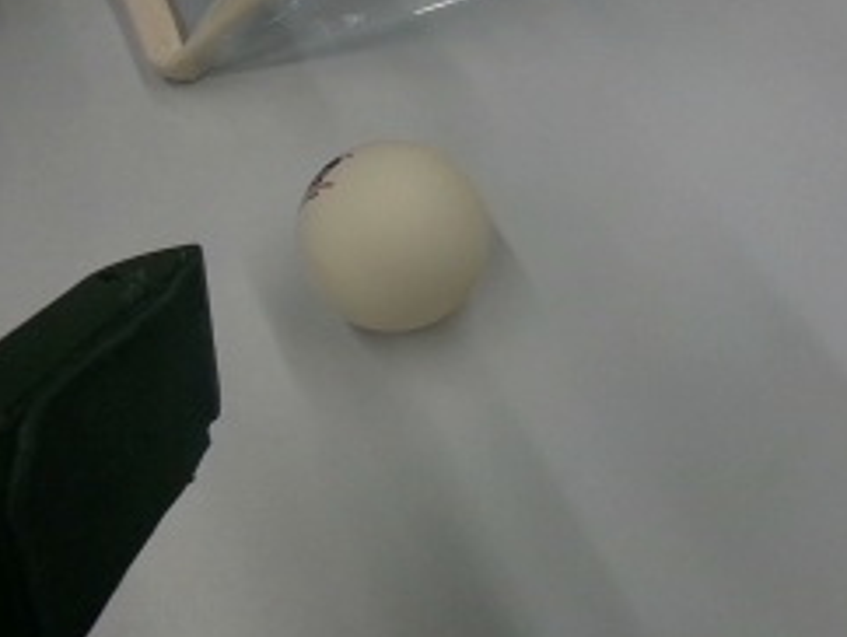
How wide does the white ping-pong ball measure?
A: 3.8 centimetres
B: 7.9 centimetres
C: 33.7 centimetres
D: 16.3 centimetres
Answer:
A
